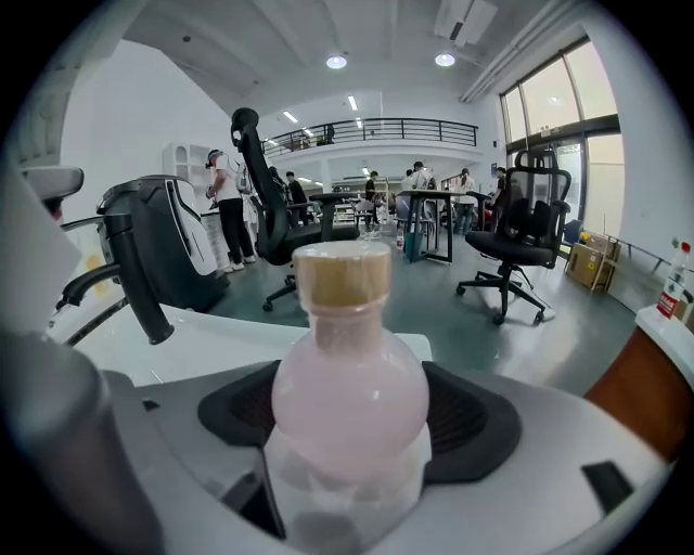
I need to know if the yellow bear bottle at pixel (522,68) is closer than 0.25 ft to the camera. This image doesn't seem to have a yellow bear bottle in it.
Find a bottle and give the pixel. (349,401)
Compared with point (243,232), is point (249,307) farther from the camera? no
